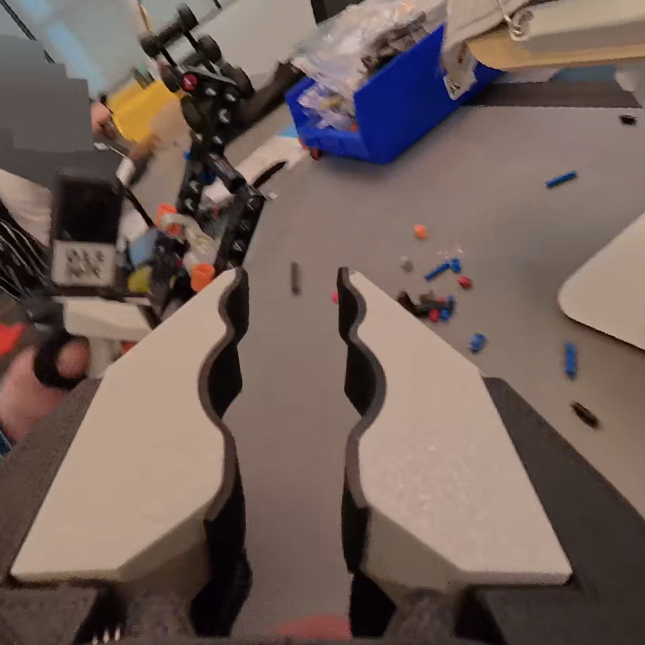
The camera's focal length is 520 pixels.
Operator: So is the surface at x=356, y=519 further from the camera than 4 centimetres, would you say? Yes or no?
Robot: yes
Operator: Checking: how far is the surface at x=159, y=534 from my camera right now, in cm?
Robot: Maybe 6.5 centimetres.
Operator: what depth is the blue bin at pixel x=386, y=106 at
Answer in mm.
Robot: About 620 millimetres.
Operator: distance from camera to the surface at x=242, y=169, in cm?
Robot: It's 104.6 centimetres away.
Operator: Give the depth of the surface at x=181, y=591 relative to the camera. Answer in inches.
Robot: It's 2.7 inches away.
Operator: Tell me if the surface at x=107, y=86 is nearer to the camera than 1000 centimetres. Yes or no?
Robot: yes
